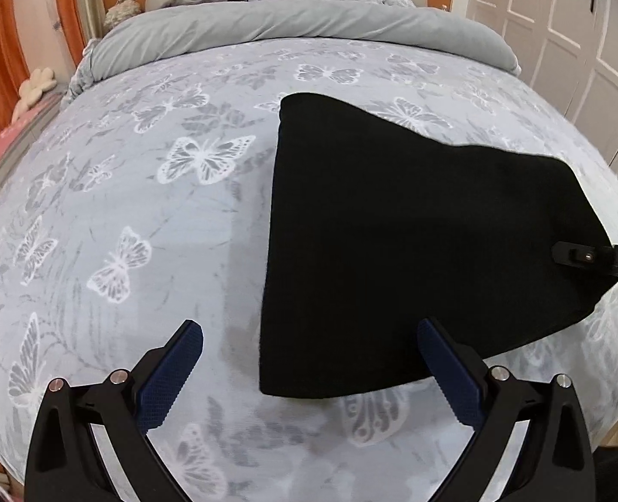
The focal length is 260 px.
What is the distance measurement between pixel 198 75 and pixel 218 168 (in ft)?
1.274

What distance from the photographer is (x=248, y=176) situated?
0.251m

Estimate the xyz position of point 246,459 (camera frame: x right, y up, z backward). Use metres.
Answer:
(-0.038, -0.128, -0.121)

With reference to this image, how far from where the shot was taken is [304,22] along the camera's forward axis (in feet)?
1.940

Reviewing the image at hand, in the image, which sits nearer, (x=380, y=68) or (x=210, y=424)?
(x=210, y=424)

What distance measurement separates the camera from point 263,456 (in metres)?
0.123

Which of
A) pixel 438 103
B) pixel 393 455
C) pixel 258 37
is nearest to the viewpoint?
pixel 393 455

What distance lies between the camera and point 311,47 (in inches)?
21.40

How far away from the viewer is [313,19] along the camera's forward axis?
58.5 cm

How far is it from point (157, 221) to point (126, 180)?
104mm

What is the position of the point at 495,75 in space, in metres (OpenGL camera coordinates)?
(0.627, 0.578, -0.564)

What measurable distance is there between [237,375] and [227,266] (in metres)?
0.083

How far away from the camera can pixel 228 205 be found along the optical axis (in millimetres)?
231

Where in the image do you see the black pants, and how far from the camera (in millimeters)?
(395, 243), 152 millimeters

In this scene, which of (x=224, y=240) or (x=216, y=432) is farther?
(x=224, y=240)

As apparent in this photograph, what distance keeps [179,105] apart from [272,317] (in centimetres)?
41.5

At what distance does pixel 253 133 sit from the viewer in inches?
11.64

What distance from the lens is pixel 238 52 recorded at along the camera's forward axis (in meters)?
0.555
